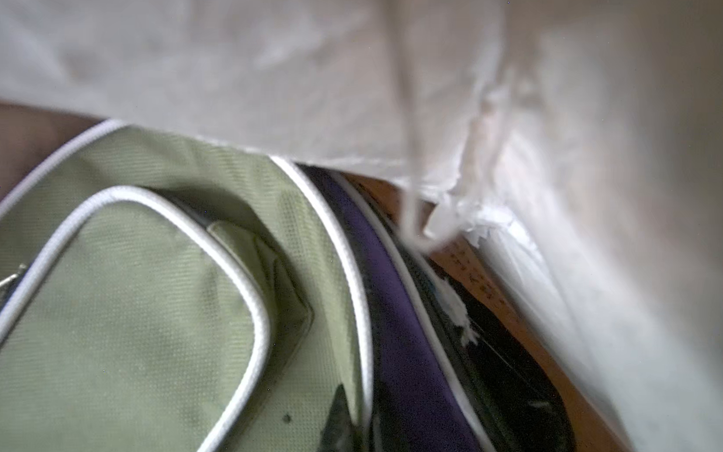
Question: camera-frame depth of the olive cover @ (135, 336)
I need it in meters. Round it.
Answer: Maybe 0.10 m.

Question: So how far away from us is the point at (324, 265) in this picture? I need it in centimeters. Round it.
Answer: Somewhere near 10 cm.

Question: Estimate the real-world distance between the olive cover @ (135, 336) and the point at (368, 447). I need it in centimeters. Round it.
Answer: Best guess: 9 cm.

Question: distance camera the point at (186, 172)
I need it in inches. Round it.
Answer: Estimated at 4 in.

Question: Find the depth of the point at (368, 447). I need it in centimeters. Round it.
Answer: The camera is 8 cm from the point at (368, 447).

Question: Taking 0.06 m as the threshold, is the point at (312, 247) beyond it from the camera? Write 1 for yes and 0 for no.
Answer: 1

